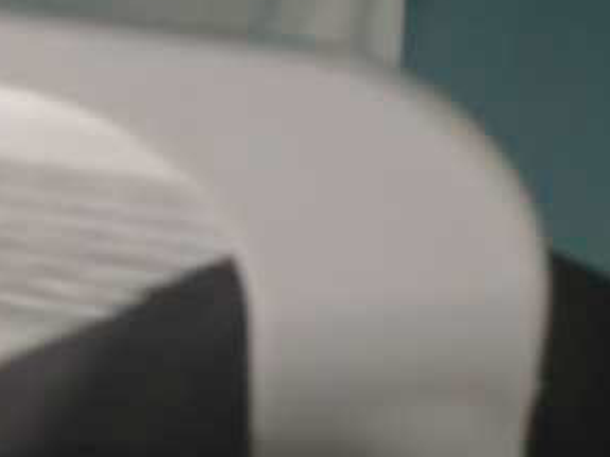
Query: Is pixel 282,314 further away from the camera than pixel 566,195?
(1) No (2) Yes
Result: 1
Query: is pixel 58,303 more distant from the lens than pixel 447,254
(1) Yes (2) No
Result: 1
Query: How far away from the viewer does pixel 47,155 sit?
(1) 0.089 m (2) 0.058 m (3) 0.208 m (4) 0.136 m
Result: 3
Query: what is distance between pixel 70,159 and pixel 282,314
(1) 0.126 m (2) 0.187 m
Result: 1
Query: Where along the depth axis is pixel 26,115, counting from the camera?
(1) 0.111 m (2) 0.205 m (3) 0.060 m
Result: 2
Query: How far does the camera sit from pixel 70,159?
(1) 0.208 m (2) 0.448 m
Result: 1
